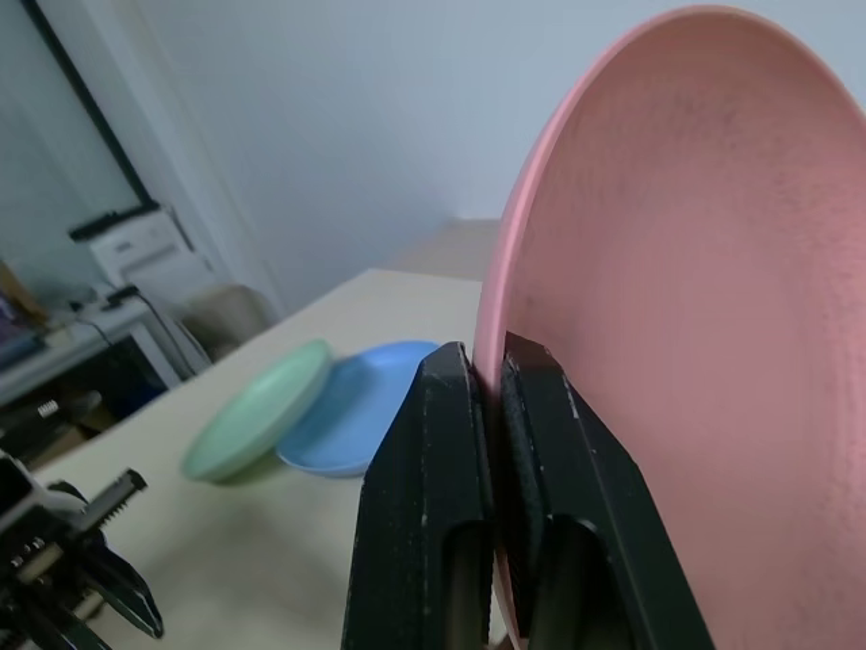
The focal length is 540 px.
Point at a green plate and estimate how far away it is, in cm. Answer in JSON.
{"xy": [251, 406], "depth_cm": 61.3}
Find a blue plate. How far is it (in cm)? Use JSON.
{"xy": [334, 440], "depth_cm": 50.1}
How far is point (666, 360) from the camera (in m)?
0.13
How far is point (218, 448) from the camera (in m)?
0.56
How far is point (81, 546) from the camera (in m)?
0.25
